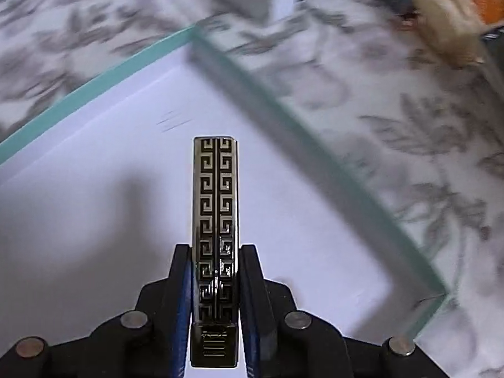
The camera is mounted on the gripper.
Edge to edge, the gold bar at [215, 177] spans 1.5 centimetres.
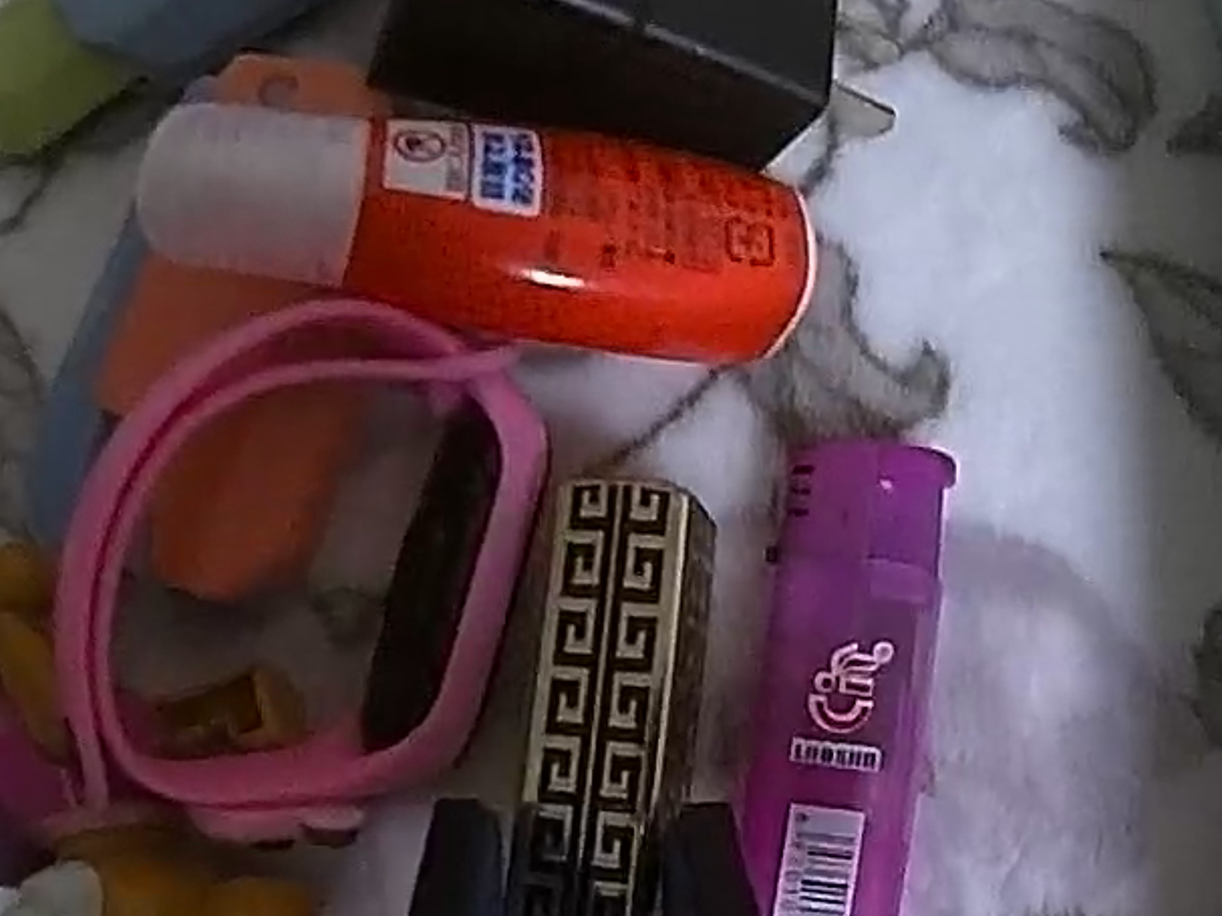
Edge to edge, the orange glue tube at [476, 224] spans 2.3 centimetres.
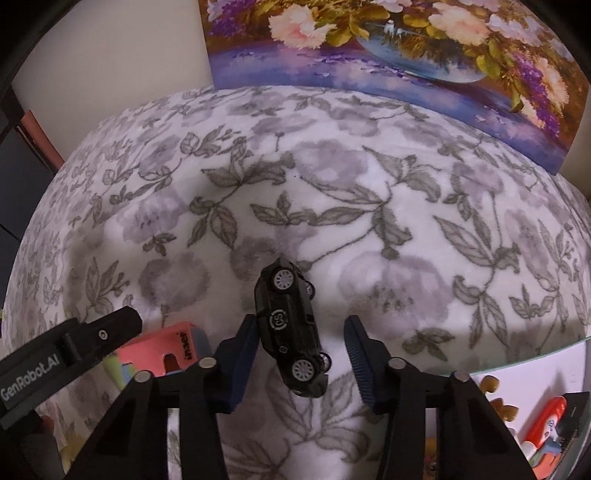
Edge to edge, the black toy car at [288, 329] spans 2.8 centimetres.
